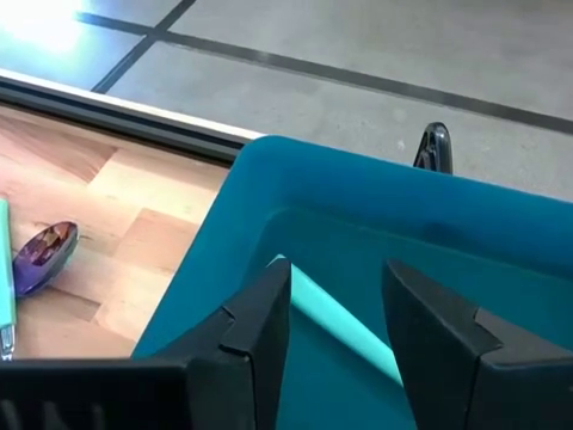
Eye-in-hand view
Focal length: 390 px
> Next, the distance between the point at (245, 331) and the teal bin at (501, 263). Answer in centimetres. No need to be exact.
That's roughly 23 centimetres.
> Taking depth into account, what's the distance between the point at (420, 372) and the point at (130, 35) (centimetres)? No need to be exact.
It comes to 208 centimetres.
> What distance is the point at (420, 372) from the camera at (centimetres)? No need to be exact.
That's 8 centimetres.
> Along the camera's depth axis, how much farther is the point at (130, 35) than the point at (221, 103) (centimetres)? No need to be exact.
Depth difference is 28 centimetres.
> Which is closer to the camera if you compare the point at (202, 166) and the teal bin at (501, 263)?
The teal bin at (501, 263) is in front.
